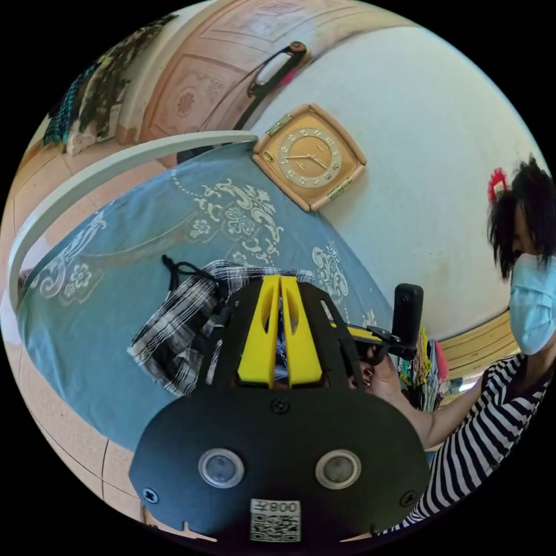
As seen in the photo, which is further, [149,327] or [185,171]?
[185,171]

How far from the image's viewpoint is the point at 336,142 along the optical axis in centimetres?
45.0

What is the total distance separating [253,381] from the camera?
0.202 feet

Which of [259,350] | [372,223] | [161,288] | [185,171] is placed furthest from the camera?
[372,223]

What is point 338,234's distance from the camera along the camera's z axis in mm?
746

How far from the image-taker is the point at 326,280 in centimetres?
51.8

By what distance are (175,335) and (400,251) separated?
0.96m

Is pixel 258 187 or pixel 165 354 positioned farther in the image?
pixel 258 187

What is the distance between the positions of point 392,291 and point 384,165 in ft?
2.41

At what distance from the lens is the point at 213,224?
12.30 inches

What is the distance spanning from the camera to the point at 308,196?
577 mm

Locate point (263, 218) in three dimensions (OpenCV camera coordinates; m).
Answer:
(-0.043, -0.179, 0.425)

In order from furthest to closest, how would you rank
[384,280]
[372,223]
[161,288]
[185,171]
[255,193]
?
[384,280]
[372,223]
[255,193]
[185,171]
[161,288]

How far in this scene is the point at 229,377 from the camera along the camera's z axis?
60mm

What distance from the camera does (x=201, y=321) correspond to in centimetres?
21.0

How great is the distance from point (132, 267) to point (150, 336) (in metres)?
0.11

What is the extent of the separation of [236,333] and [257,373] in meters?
0.02

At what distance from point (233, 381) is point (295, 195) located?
2.061ft

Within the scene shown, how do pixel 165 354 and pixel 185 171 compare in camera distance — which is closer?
pixel 165 354

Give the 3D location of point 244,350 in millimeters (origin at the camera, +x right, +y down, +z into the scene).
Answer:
(-16, 31, 71)

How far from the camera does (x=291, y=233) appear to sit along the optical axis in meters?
0.48

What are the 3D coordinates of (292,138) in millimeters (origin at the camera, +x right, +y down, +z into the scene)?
(50, -531, 458)
